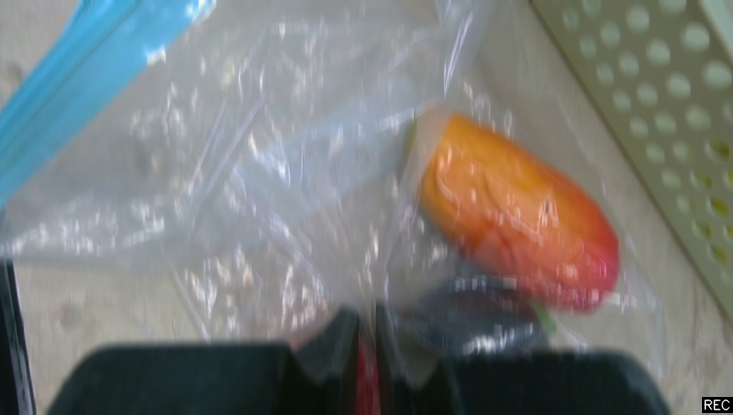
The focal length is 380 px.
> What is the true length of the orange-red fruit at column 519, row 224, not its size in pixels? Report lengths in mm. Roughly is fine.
90
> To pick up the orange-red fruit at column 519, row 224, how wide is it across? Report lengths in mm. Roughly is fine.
49
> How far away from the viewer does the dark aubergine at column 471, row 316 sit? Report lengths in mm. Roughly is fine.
150
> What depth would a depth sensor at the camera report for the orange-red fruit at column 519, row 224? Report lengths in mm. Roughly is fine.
148
